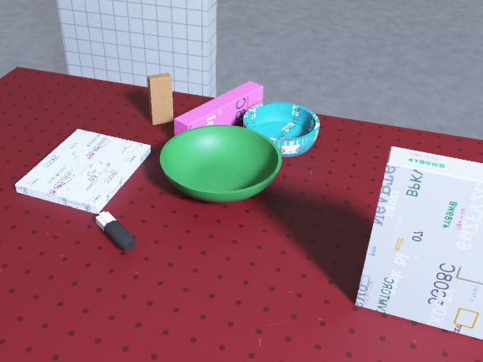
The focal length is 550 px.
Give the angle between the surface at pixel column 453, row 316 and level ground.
90°
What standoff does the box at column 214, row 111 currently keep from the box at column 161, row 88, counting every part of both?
0.034 metres
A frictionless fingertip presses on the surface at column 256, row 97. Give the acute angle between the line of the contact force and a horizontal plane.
0°
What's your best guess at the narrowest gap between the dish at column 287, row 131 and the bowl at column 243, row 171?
0.006 metres
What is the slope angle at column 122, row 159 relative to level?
0°
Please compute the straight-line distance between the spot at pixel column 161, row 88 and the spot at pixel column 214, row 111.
0.062 metres
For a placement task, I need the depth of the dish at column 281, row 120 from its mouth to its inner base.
0.019 metres
